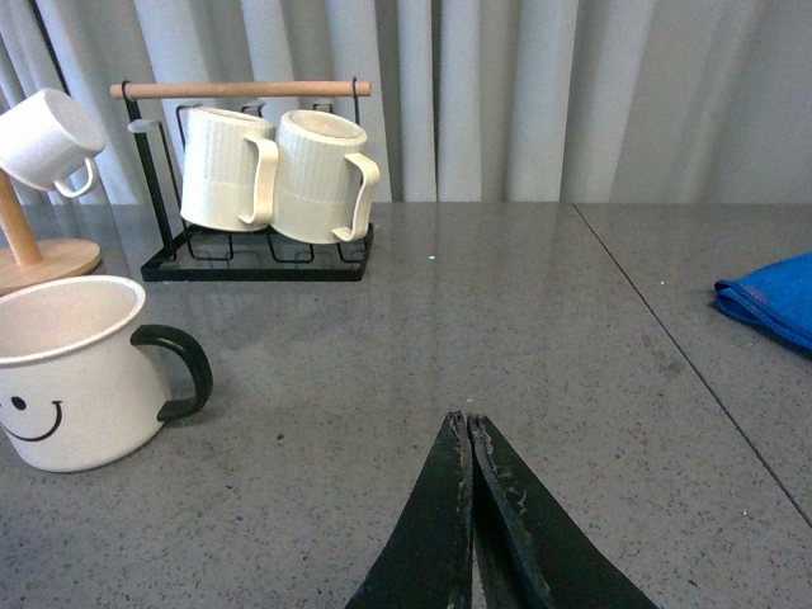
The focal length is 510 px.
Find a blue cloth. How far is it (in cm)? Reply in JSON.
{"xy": [770, 297], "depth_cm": 41.5}
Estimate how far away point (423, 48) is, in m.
0.62
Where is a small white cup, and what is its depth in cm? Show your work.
Pixel: (48, 136)
Edge pixels: (40, 189), (60, 92)
Span in the image = √((60 − 40)² + (189 − 92)²) = 99 px
Actual span ≈ 9.3 cm
Depth = focal length × actual span / span in the image = 510 × 9.3 / 99 = 47.9 cm
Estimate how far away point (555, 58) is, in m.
0.62
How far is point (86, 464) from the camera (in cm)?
29.1
